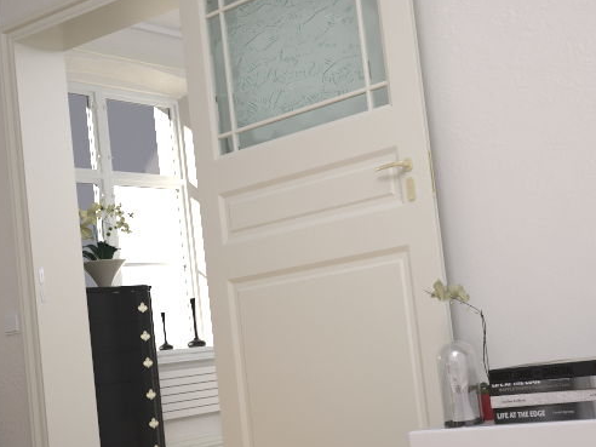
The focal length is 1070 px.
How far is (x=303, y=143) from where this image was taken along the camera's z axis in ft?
12.1

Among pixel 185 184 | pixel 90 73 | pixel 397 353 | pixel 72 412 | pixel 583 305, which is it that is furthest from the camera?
pixel 185 184

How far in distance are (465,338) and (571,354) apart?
1.22 feet

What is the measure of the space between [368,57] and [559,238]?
863 millimetres

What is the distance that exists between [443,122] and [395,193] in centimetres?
29

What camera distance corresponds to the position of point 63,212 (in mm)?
4973

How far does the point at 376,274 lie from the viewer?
11.3 ft

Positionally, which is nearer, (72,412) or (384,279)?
(384,279)

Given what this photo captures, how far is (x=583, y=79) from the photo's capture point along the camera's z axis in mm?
3153

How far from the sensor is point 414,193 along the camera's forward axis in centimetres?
332

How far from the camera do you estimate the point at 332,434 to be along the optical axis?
3.58 m

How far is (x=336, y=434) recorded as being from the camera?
3570 mm

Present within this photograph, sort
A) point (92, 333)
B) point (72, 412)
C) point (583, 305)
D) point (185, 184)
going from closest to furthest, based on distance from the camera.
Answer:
point (583, 305) < point (72, 412) < point (92, 333) < point (185, 184)

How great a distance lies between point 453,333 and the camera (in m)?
3.42

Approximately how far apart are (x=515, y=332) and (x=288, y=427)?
0.91m

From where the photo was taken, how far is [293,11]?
12.3 ft

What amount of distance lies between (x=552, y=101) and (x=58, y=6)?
7.78 feet

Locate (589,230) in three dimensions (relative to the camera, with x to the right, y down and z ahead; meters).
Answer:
(0.87, 0.02, 3.13)

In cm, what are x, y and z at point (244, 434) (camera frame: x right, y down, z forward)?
(-19, 76, 389)

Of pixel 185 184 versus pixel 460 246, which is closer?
pixel 460 246

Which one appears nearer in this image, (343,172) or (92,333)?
(343,172)

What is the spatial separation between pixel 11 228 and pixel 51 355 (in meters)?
0.59

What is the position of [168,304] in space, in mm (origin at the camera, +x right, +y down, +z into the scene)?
(-984, 628, 8419)
